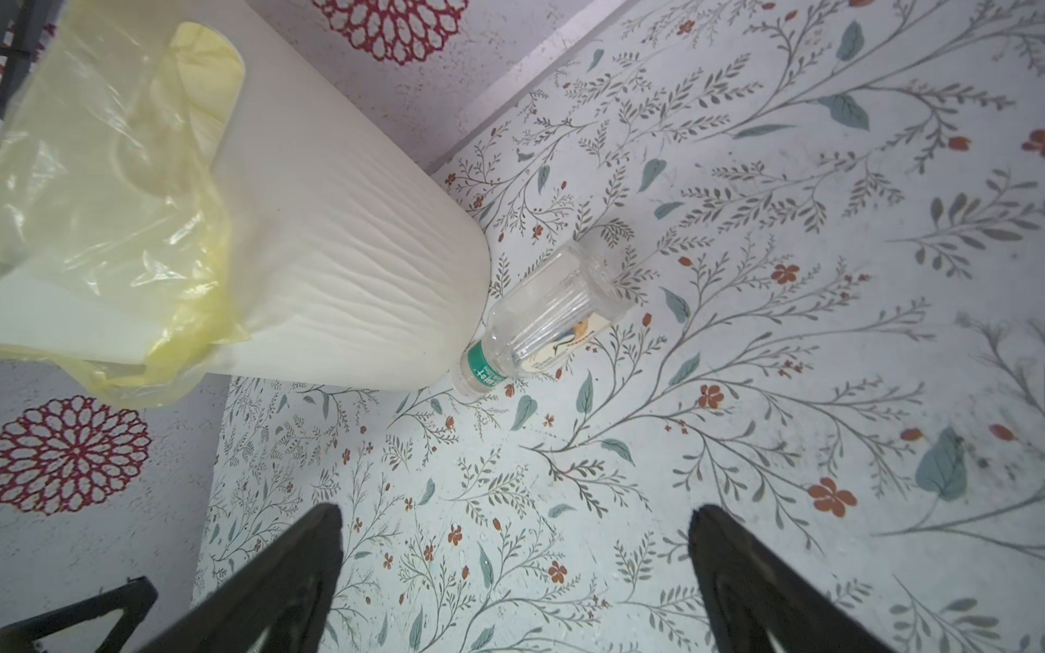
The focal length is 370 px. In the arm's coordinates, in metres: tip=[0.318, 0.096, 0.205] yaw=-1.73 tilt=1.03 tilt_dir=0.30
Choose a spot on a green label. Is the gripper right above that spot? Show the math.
Green label: at (484, 373)
Going straight down, the gripper lands at: (689, 500)
Offset right in the picture ≈ -0.139 m
Offset up in the picture ≈ 0.092 m
Picture right, in the arm's axes = (cos(yaw), sin(yaw)) = (cos(-1.73), sin(-1.73)) = (-0.159, -0.987)
Picture up, in the arm's axes = (-sin(yaw), cos(yaw)) = (0.987, -0.159)
Move = offset right × picture right + offset up × picture up = -0.139 × (-0.159, -0.987) + 0.092 × (0.987, -0.159) = (0.113, 0.123) m
New position = tip + move = (0.318, 0.096) + (0.113, 0.123) = (0.431, 0.219) m
Distance to move = √(0.113² + 0.123²) = 0.167 m
Lined up (within 0.02 m)? 0.167 ≥ 0.02, so no
